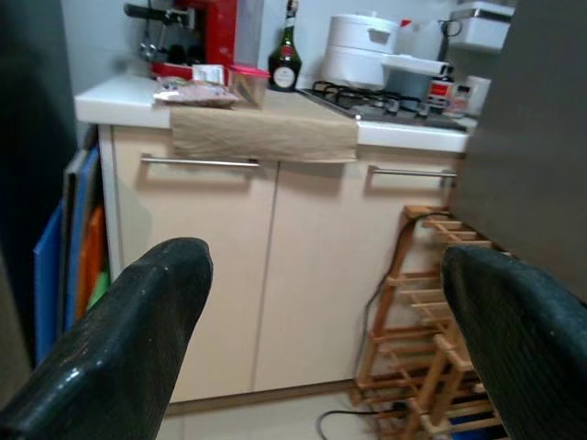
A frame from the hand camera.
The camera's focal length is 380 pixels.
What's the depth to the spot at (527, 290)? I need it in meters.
0.070 meters.
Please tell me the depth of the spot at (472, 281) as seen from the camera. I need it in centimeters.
8.8 centimeters.
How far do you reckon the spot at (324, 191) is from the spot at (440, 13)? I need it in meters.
0.861 meters.
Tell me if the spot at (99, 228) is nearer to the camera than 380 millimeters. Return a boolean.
False
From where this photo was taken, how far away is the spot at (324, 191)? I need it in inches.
29.9 inches.
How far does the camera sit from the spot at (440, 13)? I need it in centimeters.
120.4 centimeters.
